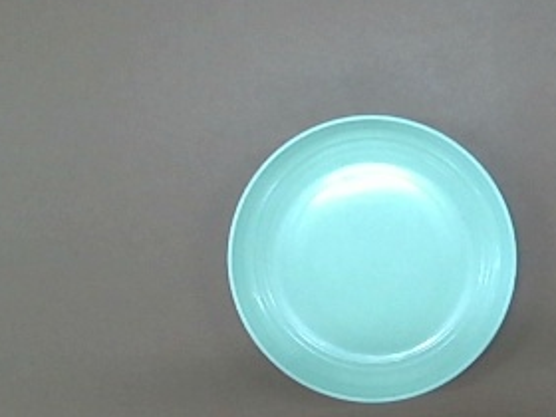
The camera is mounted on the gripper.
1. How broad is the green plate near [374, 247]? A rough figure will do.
Somewhere near 0.20 metres.
